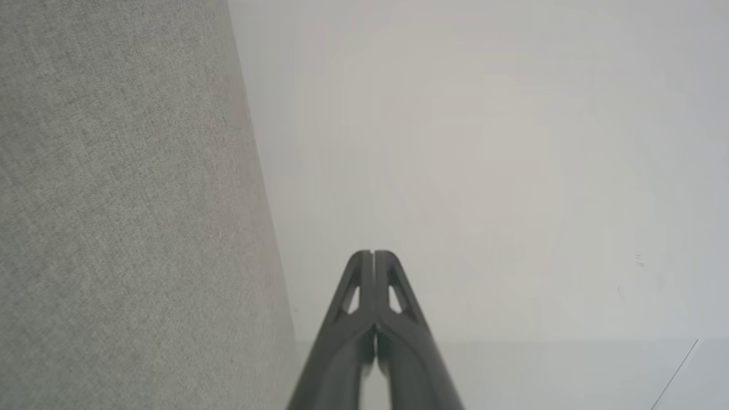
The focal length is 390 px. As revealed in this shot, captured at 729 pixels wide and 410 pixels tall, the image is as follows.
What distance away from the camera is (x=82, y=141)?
171mm

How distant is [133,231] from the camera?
0.202 meters

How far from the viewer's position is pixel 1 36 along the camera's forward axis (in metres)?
0.135

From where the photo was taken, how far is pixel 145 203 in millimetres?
213

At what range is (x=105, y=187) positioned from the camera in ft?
0.606

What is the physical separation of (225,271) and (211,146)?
9.4cm

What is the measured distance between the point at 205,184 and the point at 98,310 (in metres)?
0.113

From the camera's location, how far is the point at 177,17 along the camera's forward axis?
24.7cm

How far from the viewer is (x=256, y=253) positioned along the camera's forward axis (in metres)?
0.369

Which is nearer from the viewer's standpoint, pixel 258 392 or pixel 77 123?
pixel 77 123

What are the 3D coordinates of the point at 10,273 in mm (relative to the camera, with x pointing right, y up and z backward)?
(-129, -25, -142)

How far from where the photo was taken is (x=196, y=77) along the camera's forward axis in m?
0.270

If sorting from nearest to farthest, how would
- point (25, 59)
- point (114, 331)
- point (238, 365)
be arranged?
point (25, 59) → point (114, 331) → point (238, 365)

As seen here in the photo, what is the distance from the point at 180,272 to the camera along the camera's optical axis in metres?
0.244

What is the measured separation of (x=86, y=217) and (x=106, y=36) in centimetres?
8.7

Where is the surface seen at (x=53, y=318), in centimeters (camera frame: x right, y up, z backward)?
(-12.6, -4.6, -15.9)

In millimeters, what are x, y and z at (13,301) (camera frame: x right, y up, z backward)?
(-129, -35, -143)

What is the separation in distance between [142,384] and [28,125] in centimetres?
14.2

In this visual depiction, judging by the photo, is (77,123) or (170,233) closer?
(77,123)

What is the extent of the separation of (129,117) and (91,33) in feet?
0.138

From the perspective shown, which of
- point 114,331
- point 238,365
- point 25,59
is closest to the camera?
point 25,59

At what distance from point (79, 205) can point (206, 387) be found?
163 mm

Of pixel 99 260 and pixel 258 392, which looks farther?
pixel 258 392
